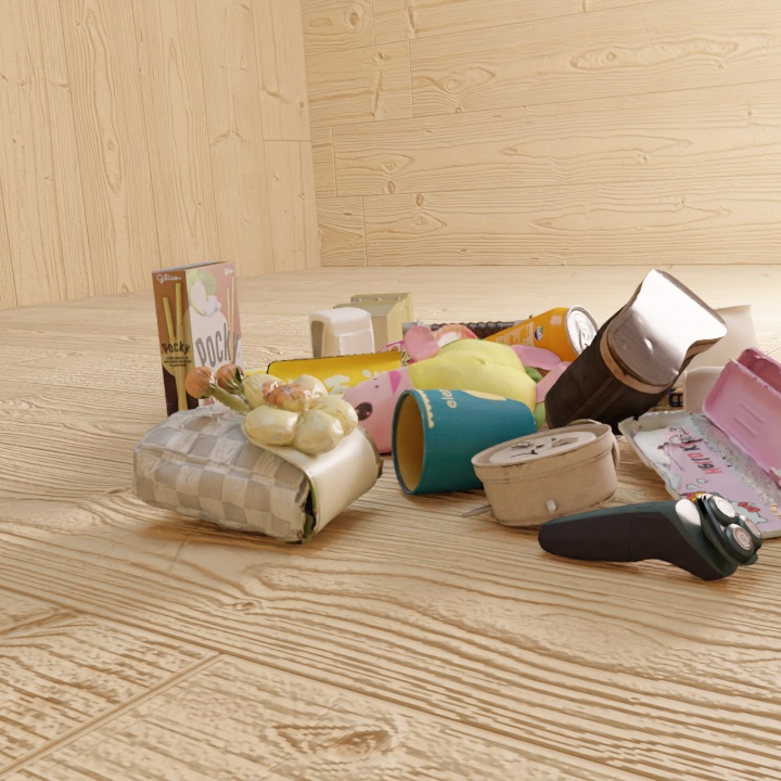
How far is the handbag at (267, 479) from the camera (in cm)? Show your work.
Edges: (148, 431), (345, 509)
True size parallel to the image plane ≈ 15.8 cm
Size in the image = √((345 − 148)² + (509 − 431)²) = 212 px
Focal length ≈ 1000 px
Distance from the camera = focal length × true size / size in the image = 1000 × 15.8 / 212 = 74.5 cm
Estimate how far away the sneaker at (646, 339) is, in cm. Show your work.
Edges: (678, 280), (548, 428)
True size parallel to the image plane ≈ 18.4 cm
Size in the image = √((678 − 548)² + (428 − 280)²) = 197 px
Distance from the camera = focal length × true size / size in the image = 1000 × 18.4 / 197 = 93.4 cm
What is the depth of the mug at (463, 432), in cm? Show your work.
Edges: (392, 429), (537, 429)
True size parallel to the image plane ≈ 12.1 cm
Size in the image = 537 − 392 = 145 px
Distance from the camera = focal length × true size / size in the image = 1000 × 12.1 / 145 = 83.4 cm
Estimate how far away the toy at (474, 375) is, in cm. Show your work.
Edges: (359, 416), (567, 361)
True size parallel to the image plane ≈ 20.8 cm
Size in the image = √((567 − 359)² + (416 − 361)²) = 215 px
Distance from the camera = focal length × true size / size in the image = 1000 × 20.8 / 215 = 96.7 cm
